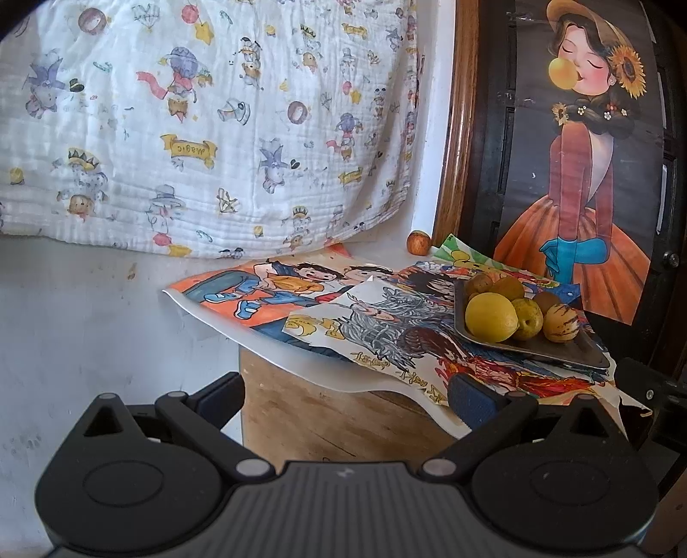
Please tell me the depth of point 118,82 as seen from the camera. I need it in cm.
18.9 centimeters
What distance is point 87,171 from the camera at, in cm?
20.3 centimeters
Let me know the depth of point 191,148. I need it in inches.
11.2 inches
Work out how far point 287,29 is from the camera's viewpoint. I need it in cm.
31.5 centimeters
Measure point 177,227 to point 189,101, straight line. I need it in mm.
140 millimeters
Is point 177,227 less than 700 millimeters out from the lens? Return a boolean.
true
